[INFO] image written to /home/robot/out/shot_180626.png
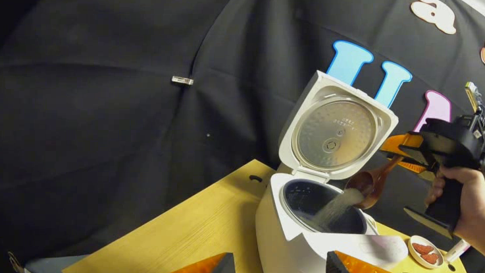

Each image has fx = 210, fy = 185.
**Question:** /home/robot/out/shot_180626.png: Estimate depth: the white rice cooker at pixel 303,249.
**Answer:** Looks like 21.6 centimetres.

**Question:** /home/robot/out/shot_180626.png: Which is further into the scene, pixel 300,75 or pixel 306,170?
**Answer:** Pixel 300,75 lies farther out.

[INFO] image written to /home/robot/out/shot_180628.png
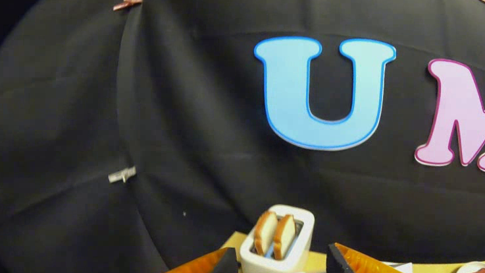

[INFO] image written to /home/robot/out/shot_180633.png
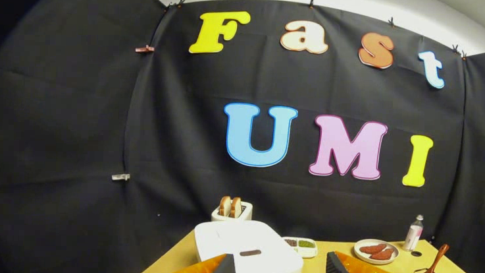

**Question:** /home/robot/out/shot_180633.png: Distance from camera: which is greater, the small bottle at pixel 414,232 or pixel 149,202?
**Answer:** Looks like pixel 149,202.

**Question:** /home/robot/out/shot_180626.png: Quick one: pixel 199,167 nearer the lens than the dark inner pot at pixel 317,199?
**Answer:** No.

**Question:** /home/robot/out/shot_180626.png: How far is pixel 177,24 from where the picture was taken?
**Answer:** It's 64.8 centimetres away.

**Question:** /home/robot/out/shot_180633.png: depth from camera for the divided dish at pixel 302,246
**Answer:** 71.4 centimetres from the camera.

